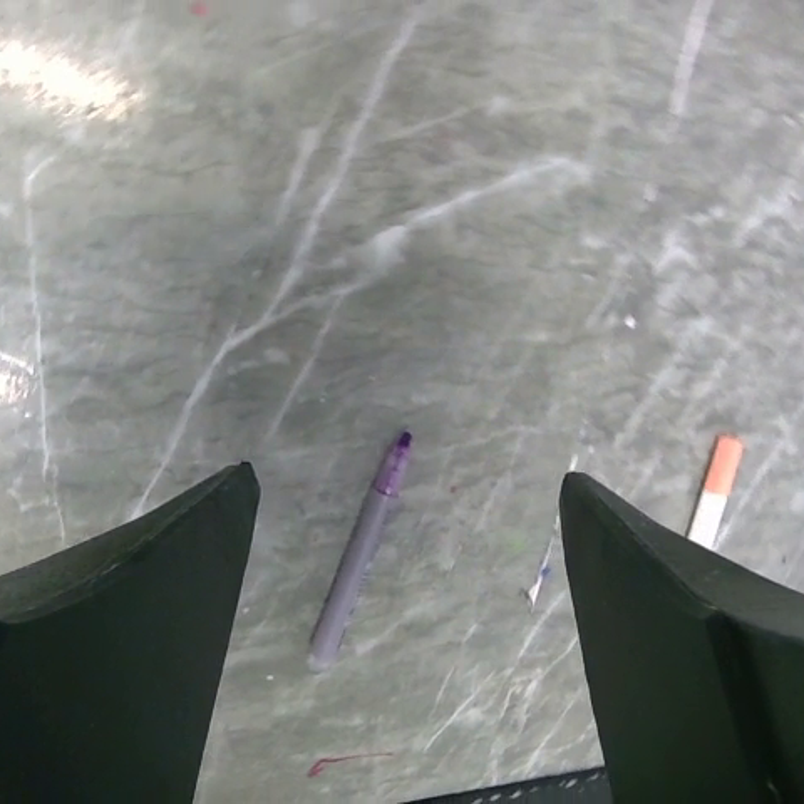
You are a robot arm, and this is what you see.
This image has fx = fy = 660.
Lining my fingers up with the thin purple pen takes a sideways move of 23 millimeters left.
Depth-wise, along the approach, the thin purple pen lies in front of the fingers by 44 millimeters.
